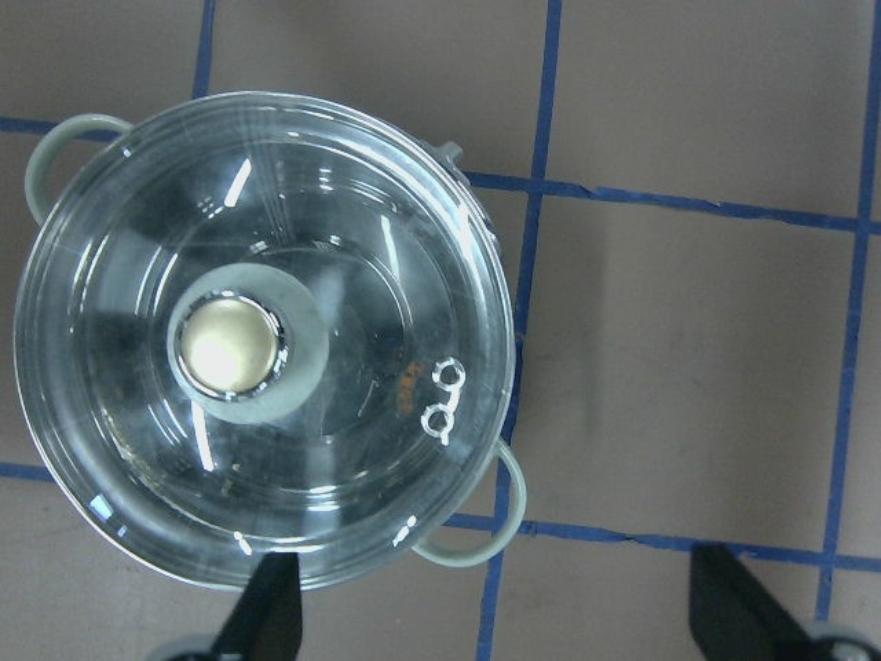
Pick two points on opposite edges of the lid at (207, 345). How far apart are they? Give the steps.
Actual span: about 24.5 cm
Endpoints: (14, 361), (510, 322)
Span in the image = sqrt((510 - 14)^2 + (361 - 322)^2) = 498 px
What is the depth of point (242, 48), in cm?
44.4
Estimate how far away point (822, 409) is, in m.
0.451
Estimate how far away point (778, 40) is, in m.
0.450
